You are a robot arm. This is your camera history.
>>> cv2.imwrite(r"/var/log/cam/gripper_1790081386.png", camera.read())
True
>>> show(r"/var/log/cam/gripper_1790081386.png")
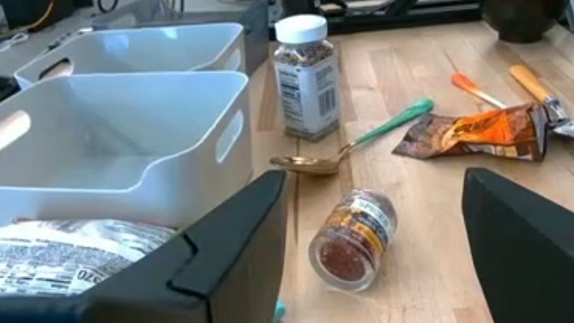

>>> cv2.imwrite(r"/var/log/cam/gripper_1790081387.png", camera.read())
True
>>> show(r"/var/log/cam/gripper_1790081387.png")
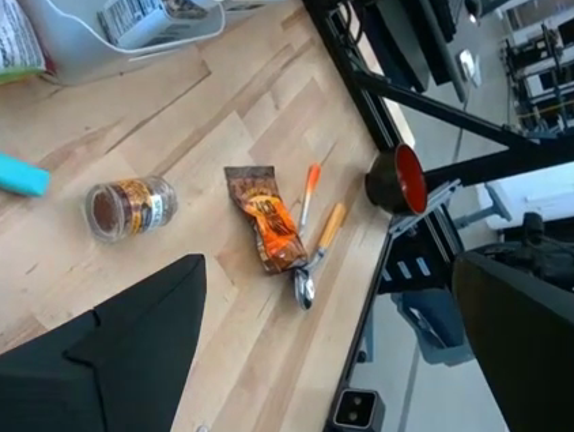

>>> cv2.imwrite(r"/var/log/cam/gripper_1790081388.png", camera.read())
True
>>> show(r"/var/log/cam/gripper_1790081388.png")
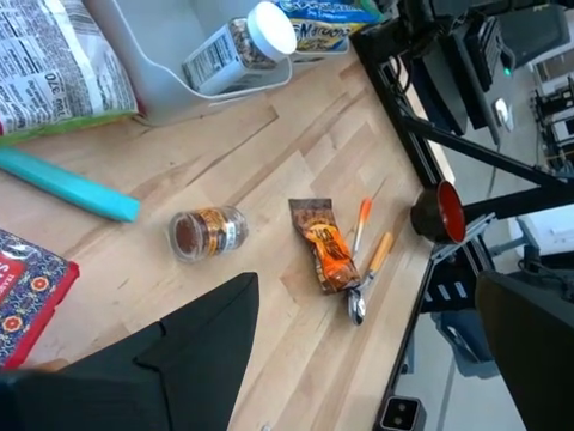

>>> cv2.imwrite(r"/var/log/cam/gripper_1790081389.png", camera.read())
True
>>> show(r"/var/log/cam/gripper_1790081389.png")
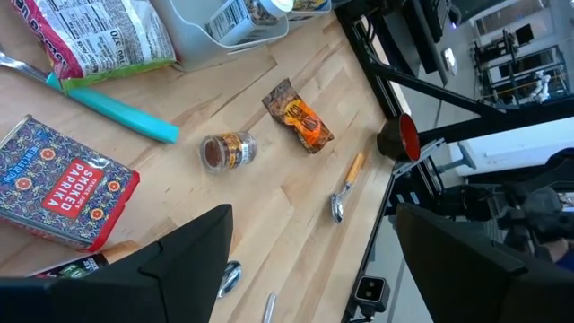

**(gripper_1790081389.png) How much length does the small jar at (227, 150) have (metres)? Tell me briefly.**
Maybe 0.062 m.

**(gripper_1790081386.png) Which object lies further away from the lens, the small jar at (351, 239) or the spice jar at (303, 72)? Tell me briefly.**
Farther: the spice jar

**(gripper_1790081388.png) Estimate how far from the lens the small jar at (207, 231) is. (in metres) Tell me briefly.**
It's about 0.304 m away.

